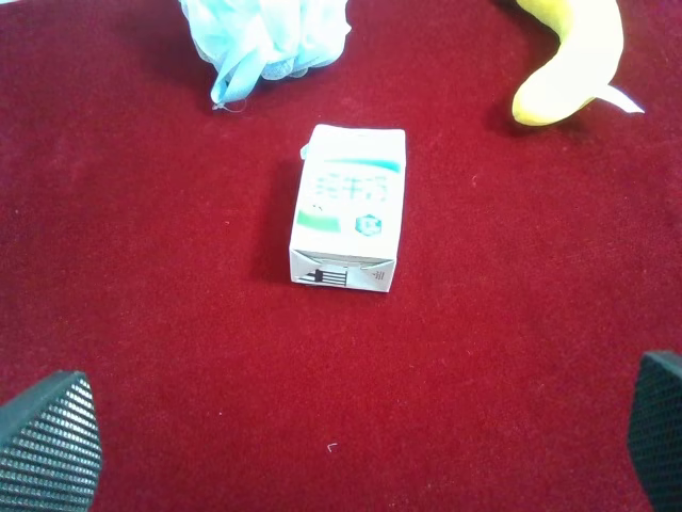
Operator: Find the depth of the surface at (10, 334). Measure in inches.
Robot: Approximately 15.3 inches.
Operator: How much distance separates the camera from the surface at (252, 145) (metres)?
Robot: Approximately 0.475 metres.
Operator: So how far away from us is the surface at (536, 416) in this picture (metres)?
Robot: Approximately 0.365 metres.
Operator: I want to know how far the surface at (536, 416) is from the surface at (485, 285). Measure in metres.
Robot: Approximately 0.087 metres.
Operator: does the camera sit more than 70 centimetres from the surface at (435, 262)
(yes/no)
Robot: No.
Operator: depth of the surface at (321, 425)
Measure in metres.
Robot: Approximately 0.360 metres.
